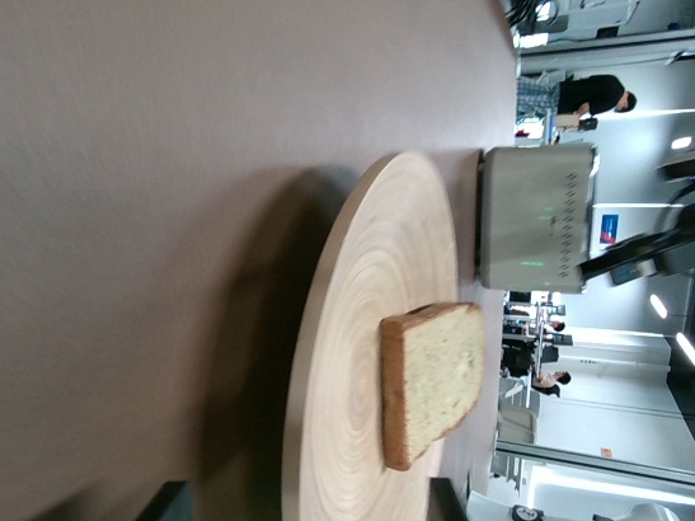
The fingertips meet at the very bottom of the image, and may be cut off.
Looking at this frame, how far are the fingertips from the pale wood plate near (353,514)?
A: 0.097 m B: 0.062 m C: 0.151 m D: 0.235 m
C: 0.151 m
fingertips—the bread distance?
A: 0.210 m B: 0.394 m
A: 0.210 m
